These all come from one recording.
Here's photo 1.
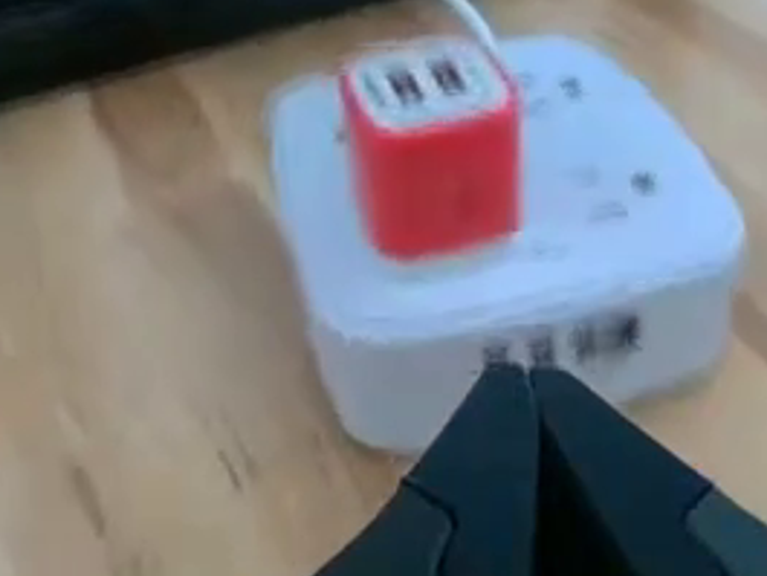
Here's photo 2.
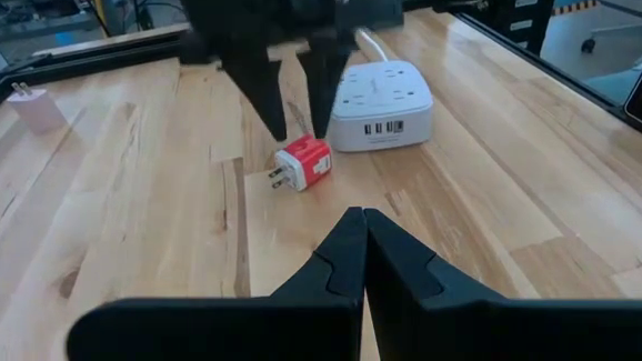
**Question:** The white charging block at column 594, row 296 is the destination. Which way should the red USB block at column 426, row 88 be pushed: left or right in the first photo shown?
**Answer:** right

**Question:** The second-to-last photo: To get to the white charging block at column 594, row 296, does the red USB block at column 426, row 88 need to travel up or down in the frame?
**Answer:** down

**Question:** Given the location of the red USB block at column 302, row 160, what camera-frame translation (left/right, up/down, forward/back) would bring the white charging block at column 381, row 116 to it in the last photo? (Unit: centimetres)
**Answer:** 7.2 cm to the left, 4.2 cm down and 2.8 cm back

